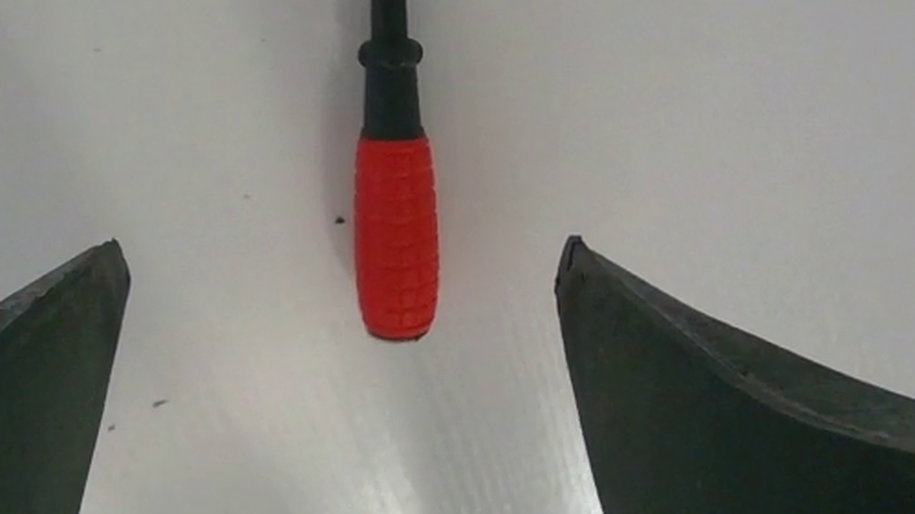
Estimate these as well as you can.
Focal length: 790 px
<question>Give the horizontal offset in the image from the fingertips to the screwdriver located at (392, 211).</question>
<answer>right 13 mm</answer>
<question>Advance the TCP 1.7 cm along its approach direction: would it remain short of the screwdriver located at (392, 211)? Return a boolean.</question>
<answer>true</answer>
